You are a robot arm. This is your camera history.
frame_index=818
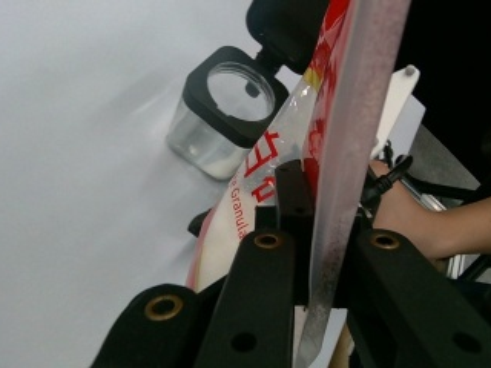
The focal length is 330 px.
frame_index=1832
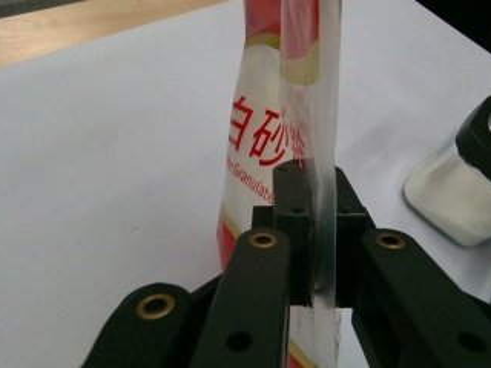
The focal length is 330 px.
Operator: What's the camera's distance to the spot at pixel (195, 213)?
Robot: Roughly 22.1 cm.
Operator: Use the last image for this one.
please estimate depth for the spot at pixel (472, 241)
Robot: Roughly 23.8 cm.
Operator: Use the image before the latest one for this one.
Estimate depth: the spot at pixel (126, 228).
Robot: Roughly 27.0 cm.
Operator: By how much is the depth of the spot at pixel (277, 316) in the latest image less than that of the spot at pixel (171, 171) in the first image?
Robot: 24.9 cm.
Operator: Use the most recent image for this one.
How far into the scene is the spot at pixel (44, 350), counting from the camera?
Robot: Roughly 16.7 cm.
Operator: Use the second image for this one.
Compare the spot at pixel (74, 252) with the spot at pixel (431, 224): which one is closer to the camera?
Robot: The spot at pixel (74, 252).
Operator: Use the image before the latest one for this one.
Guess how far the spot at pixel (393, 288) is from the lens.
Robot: Roughly 5.8 cm.
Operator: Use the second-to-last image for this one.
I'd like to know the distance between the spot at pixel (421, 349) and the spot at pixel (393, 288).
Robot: Roughly 1.2 cm.
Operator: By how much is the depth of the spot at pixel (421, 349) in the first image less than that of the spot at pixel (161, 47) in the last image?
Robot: 25.5 cm.
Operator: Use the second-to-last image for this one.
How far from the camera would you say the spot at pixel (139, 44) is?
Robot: Roughly 34.3 cm.
